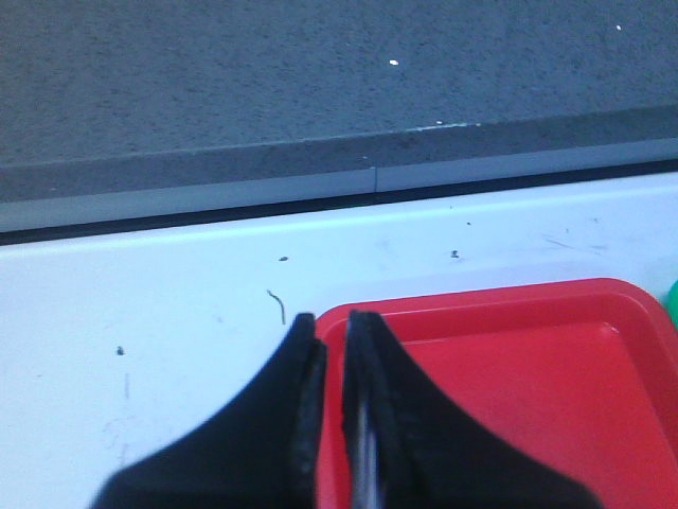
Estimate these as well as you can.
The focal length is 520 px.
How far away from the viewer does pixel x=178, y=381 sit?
39.2 centimeters.
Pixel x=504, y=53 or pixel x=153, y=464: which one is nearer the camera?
Pixel x=153, y=464.
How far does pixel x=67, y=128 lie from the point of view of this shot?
41.3 centimeters.
